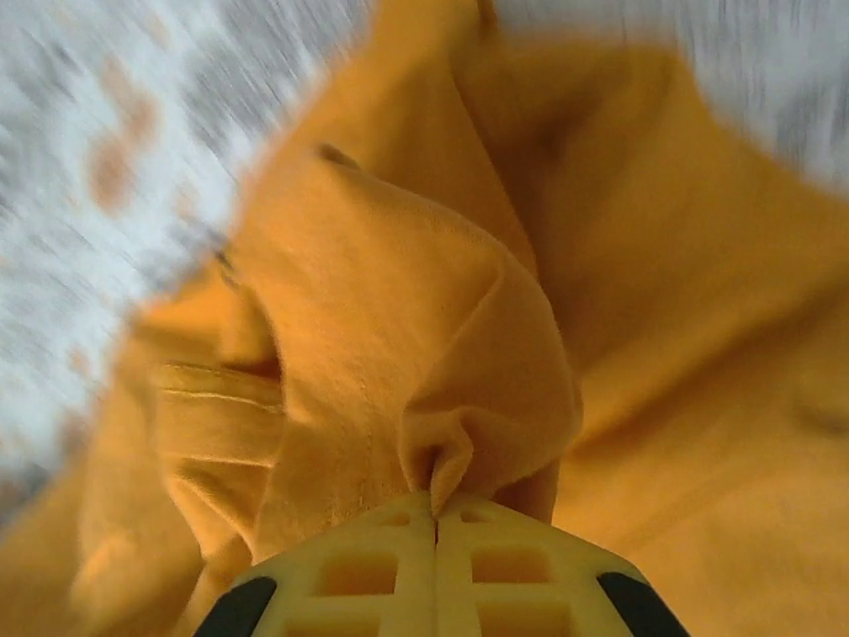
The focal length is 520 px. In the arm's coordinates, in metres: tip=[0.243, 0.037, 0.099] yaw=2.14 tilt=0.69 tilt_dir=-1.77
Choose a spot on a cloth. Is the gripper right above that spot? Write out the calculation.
Cloth: pixel (499, 219)
Spot straight below the gripper: (563, 434)
Offset right in the image ≈ -0.018 m
Offset up in the image ≈ 0.070 m
Image right, in the arm's axes = (cos(yaw), sin(yaw)) = (cos(2.14), sin(2.14)) = (-0.539, 0.842)
Image up, in the arm's axes = (-sin(yaw), cos(yaw)) = (-0.842, -0.539)
Move = offset right × image right + offset up × image up = -0.018 × (-0.539, 0.842) + 0.070 × (-0.842, -0.539) = (-0.049, -0.053) m
Target = tip + move = (0.243, 0.037) + (-0.049, -0.053) = (0.194, -0.016) m
Distance to move = √((-0.049)² + (-0.053)²) = 0.072 m
Lined up (within 0.02 m)? 0.072 ≥ 0.02, so no
